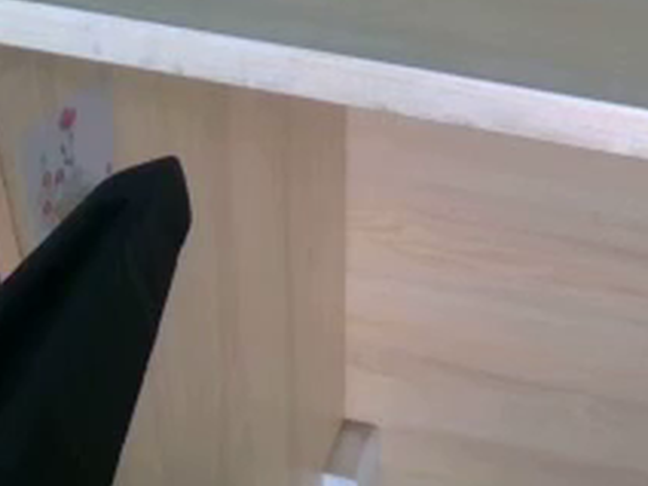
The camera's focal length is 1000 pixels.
* **the spot at pixel column 496, row 16 or the spot at pixel column 395, row 408 nearer camera:** the spot at pixel column 496, row 16
* **the spot at pixel column 25, row 172 depth value:** 18.7 inches
* **the spot at pixel column 346, row 194 camera range:** 38.4 inches
* **depth to the spot at pixel column 322, row 261:** 37.0 inches
